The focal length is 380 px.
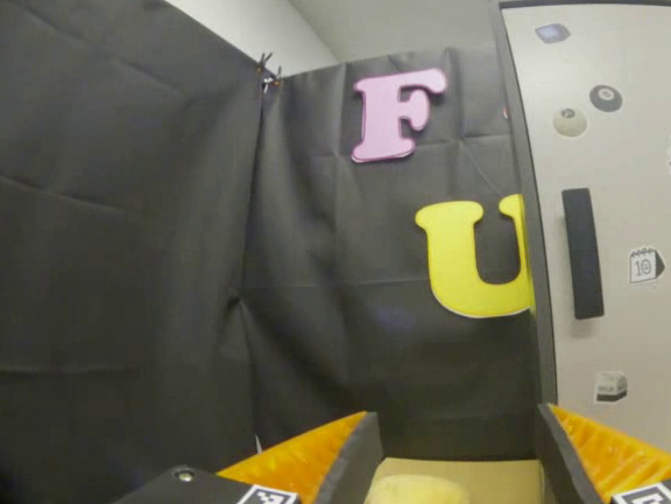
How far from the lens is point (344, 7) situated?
194.2 centimetres

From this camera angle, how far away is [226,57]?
1.209m

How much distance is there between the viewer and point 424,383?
2.644 ft

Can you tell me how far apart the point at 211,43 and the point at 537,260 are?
135.2cm

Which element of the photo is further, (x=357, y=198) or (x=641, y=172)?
(x=357, y=198)

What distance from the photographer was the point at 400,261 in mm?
865

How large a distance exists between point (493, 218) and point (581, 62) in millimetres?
476

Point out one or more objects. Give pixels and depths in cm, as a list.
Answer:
- dark vertical bar handle (581,253): 33.4 cm

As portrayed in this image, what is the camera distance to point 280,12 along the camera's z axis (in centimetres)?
198.6

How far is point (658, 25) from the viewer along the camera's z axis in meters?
0.277

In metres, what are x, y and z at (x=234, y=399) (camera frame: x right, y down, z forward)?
(-0.326, 0.478, 0.999)

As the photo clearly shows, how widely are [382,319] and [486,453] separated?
0.463m

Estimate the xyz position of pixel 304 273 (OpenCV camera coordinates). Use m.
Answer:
(-0.081, 0.062, 0.962)

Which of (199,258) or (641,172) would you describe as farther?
(199,258)

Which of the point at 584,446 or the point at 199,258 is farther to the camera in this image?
the point at 199,258

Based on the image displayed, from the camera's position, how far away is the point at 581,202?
339 millimetres

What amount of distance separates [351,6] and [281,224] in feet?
6.243

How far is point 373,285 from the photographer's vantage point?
0.883m
